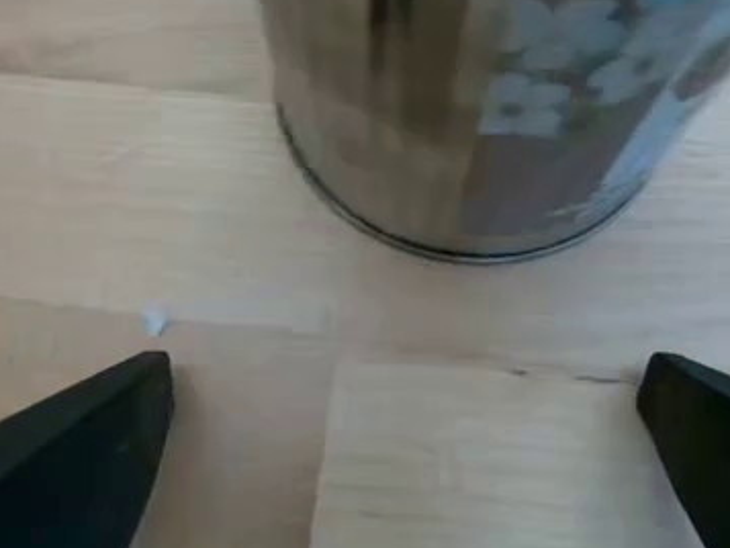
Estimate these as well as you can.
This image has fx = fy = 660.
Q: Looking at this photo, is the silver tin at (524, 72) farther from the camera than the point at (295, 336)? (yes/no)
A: No.
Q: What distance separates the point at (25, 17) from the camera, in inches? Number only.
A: 5.3
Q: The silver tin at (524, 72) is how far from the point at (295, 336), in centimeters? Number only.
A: 6.2
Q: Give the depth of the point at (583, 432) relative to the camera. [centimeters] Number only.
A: 10.9
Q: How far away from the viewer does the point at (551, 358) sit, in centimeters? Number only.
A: 11.3
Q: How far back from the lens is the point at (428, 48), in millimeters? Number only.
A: 68
